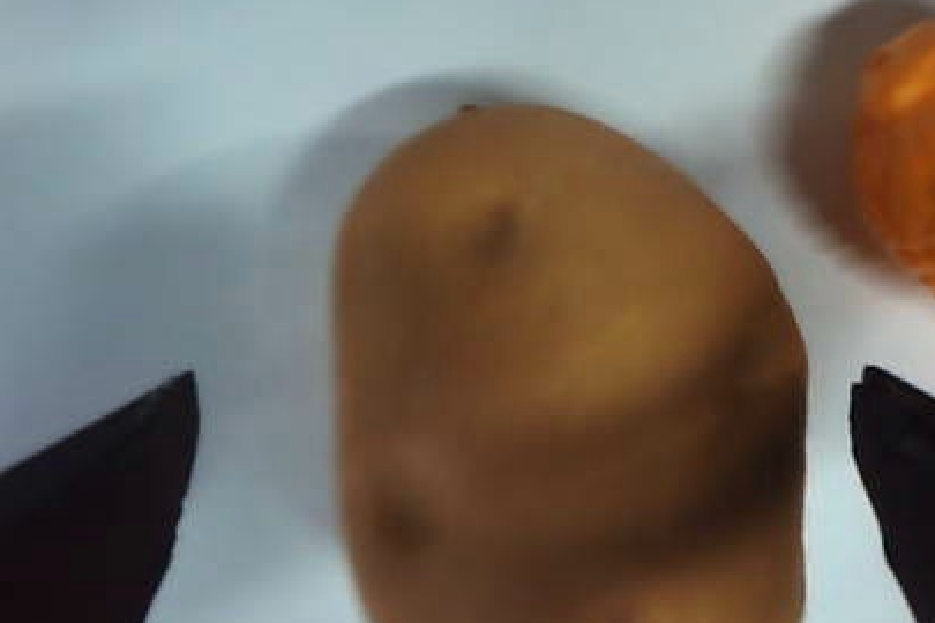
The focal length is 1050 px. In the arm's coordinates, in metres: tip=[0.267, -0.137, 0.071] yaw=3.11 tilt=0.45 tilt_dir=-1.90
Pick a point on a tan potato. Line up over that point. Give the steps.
Tan potato: pixel (571, 354)
Where the gripper would land: (529, 407)
Offset right in the image ≈ 0.004 m
Offset up in the image ≈ 0.007 m
Image right, in the arm's axes = (cos(yaw), sin(yaw)) = (cos(3.11), sin(3.11)) = (-1.000, 0.032)
Image up, in the arm's axes = (-sin(yaw), cos(yaw)) = (-0.032, -1.000)
Move = offset right × image right + offset up × image up = 0.004 × (-1.000, 0.032) + 0.007 × (-0.032, -1.000) = (-0.004, -0.007) m
Goal = tip + move = (0.267, -0.137) + (-0.004, -0.007) = (0.263, -0.144) m
Length of the move = √((-0.004)² + (-0.007)²) = 0.008 m
Already lined up (within 0.02 m)? 0.008 < 0.02, so yes
